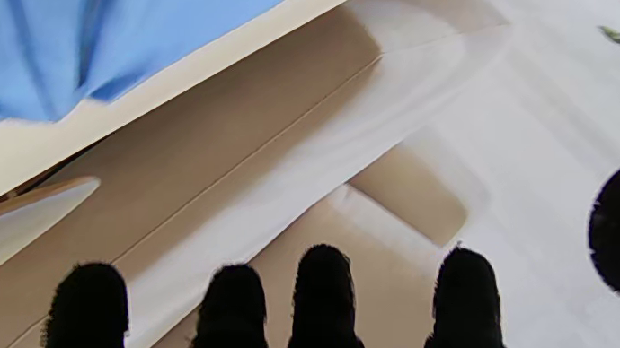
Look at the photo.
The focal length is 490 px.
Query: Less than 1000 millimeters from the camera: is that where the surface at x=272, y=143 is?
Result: yes
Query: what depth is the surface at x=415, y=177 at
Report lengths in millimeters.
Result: 542 millimeters.
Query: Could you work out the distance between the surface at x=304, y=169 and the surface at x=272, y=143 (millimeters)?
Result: ~45 millimeters
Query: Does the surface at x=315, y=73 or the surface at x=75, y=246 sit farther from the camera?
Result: Probably the surface at x=315, y=73.
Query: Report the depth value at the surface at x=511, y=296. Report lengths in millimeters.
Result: Looks like 512 millimeters.
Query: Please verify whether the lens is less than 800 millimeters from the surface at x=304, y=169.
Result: yes
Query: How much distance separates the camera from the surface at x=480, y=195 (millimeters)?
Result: That's 553 millimeters.
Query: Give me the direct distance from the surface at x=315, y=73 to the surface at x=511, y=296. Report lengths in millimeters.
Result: Approximately 328 millimeters.
